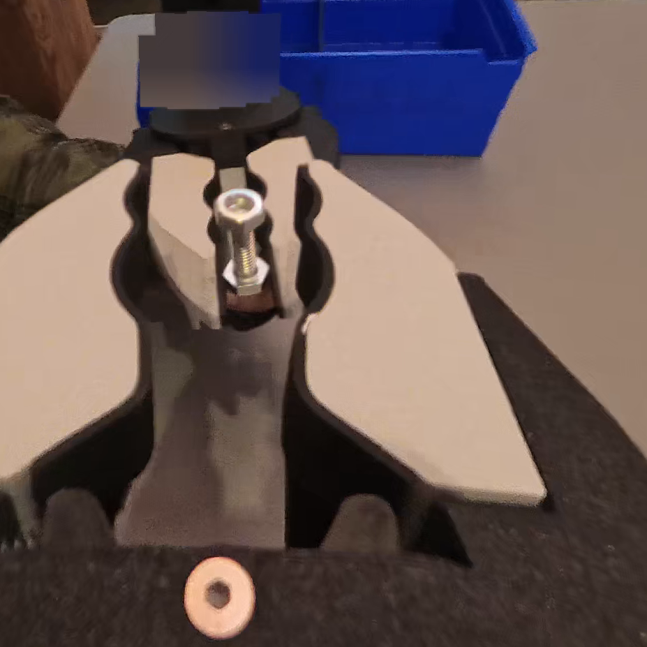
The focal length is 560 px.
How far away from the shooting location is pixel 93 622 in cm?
5.1

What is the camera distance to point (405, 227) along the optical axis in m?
0.107

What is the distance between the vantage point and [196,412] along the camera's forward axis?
0.333 meters

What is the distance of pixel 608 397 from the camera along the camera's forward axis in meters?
0.358

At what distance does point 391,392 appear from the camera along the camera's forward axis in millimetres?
79
